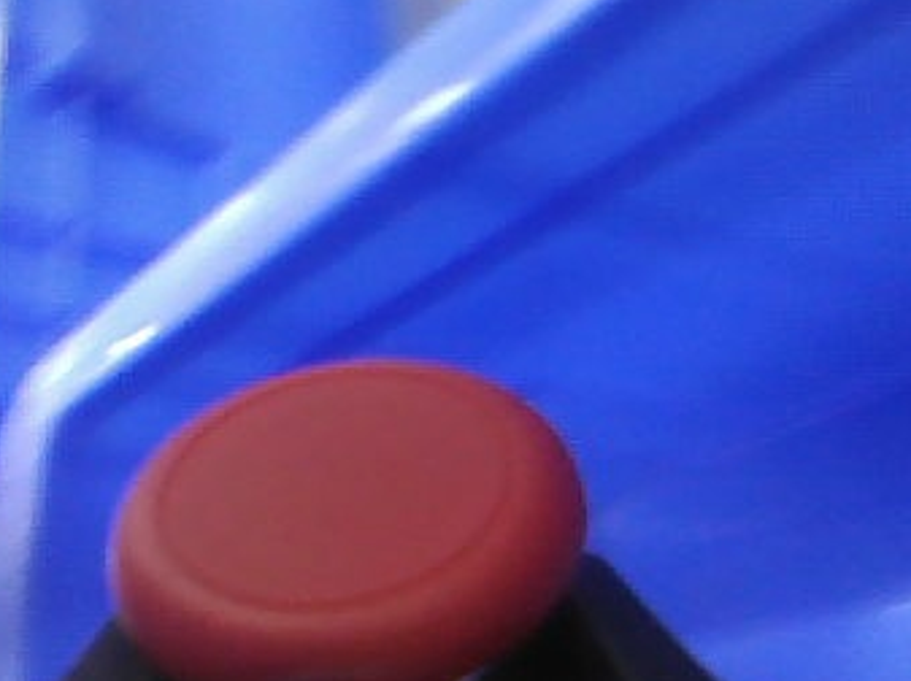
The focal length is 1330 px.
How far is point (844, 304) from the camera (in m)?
0.250
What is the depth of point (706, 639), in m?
0.323
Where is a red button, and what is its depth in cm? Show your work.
Location: (358, 531)
Edges: (114, 537), (582, 537)
Apparent size = 582 - 114 = 468 px
Real size ≈ 3.3 cm
Distance from the camera = focal length · real size / apparent size = 1330 · 3.3 / 468 = 9.4 cm
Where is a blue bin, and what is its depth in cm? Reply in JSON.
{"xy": [801, 174], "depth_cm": 20.3}
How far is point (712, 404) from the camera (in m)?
0.295
